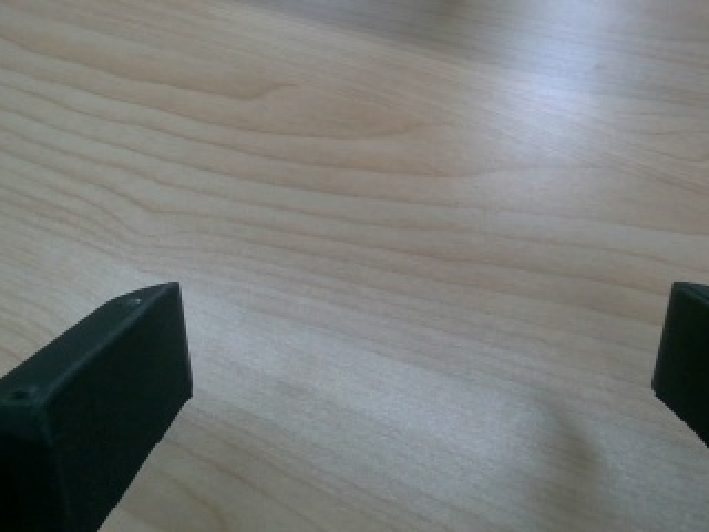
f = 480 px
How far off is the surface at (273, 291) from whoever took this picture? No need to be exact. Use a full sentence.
Seen from the camera, the surface at (273, 291) lies at a depth of 13 cm.
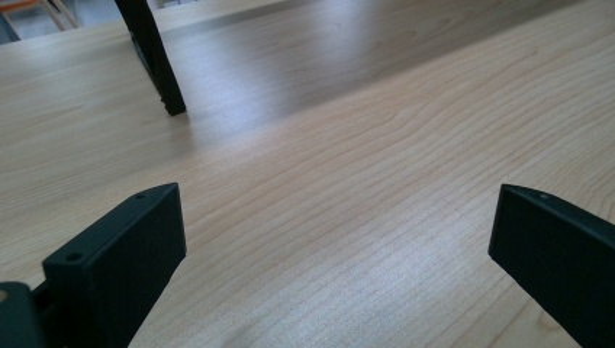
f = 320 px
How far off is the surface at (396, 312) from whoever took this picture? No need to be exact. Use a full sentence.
Seen from the camera, the surface at (396, 312) lies at a depth of 16 cm.
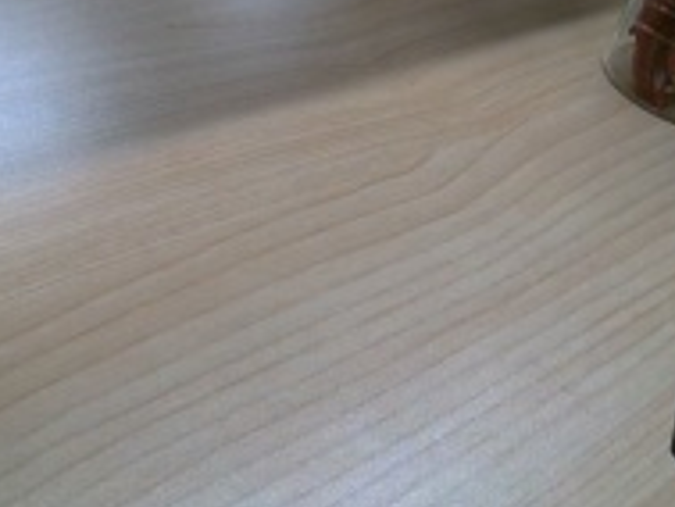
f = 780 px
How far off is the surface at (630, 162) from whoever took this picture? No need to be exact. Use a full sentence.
Seen from the camera, the surface at (630, 162) lies at a depth of 32 cm.
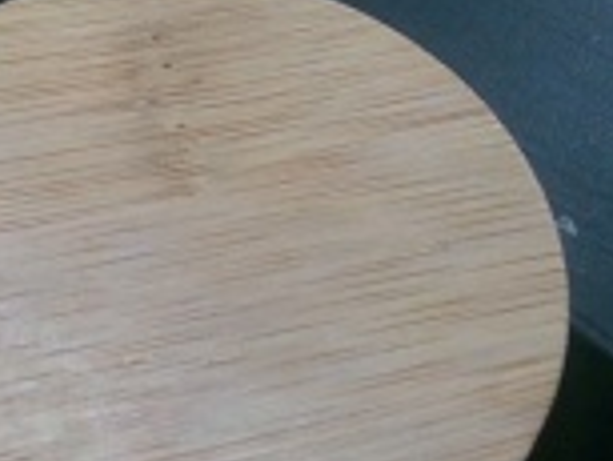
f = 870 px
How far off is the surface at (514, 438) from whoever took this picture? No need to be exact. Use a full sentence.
Seen from the camera, the surface at (514, 438) lies at a depth of 8 cm.
